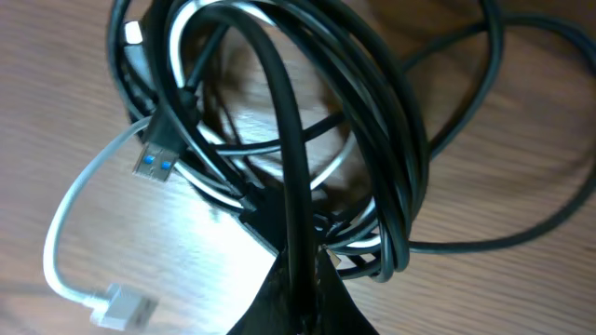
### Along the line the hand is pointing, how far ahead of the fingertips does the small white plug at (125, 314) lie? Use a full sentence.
Looking down the gripper's axis, the fingertips are behind the small white plug at (125, 314) by 6.6 cm.

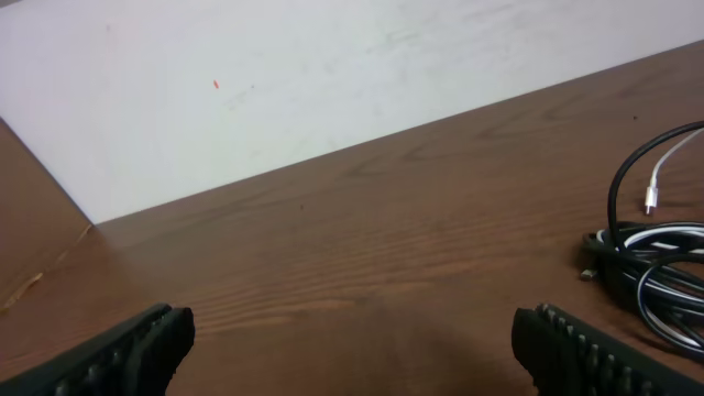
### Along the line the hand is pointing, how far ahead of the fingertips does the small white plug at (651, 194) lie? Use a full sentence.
Looking down the gripper's axis, the fingertips are behind the small white plug at (651, 194) by 21.1 cm.

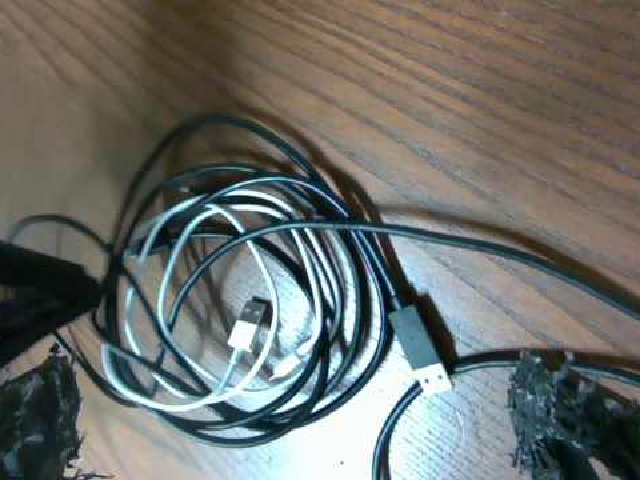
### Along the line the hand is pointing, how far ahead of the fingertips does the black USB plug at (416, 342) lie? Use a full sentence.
Looking down the gripper's axis, the fingertips are behind the black USB plug at (416, 342) by 8.0 cm.

